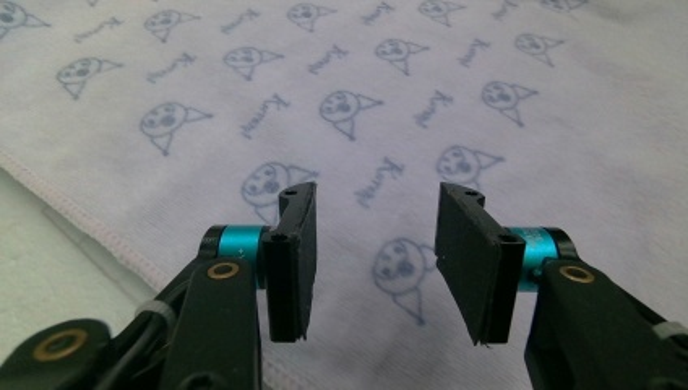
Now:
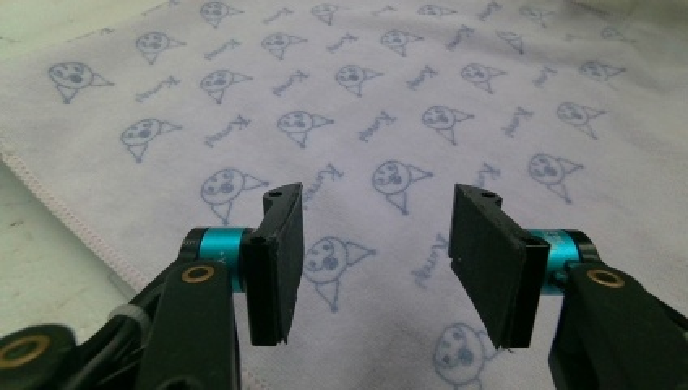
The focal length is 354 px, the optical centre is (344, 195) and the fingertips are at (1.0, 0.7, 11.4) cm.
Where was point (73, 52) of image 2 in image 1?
out of view
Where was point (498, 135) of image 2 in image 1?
[453, 65]
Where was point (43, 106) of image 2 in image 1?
out of view
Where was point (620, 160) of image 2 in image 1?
[576, 85]
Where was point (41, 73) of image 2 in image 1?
out of view
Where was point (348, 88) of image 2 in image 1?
[300, 25]
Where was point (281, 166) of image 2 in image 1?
[226, 99]
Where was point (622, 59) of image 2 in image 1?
out of view
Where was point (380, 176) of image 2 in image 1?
[328, 105]
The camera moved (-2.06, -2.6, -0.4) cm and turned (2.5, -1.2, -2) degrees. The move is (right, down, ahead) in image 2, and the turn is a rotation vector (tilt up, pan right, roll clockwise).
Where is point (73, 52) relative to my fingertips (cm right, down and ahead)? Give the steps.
Same point in image 1: out of view, so can't triangulate
Depth by eye ≈ 20.2 cm
Right of the camera = (x − centre x) × depth / focal length = (73 − 344) × 20.2 / 354 = -15.5 cm
Down from the camera = (y − centre y) × depth / focal length = (52 − 195) × 20.2 / 354 = -8.2 cm
From the fingertips = (right, down, depth) − fingertips = (-15.5, -8.2, 20.2) − (1.0, 0.7, 11.4) = (-16.5, -8.9, 8.8) cm
Between the fingers? no
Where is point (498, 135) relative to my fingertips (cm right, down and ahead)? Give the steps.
Same point in image 1: (453, 65)
Lens distortion: small
Corrected for the turn = (453, 65) rotated by (-2.5, 1.2, 2) degrees = (464, 85)
Disparity in y = 85 − 135 = -50 px
Pixels from centre = 85 − 195 = -110 px
Depth = (focal length × move down − pixels from centre × move ahead) / disparity = (354 × (-2.6) − (-110) × (-0.4)) / (-50) = (-920.4 − 44) / (-50) = -964.4 / (-50) = 19.3 cm
Right of the camera = (x − centre x) × depth / focal length = (498 − 344) × 19.3 / 354 = 8.4 cm
Down from the camera = (y − centre y) × depth / focal length = (135 − 195) × 19.3 / 354 = -3.3 cm
From the fingertips = (right, down, depth) − fingertips = (8.4, -3.3, 19.3) − (1.0, 0.7, 11.4) = (7.4, -4.0, 7.9) cm
Between the fingers? no
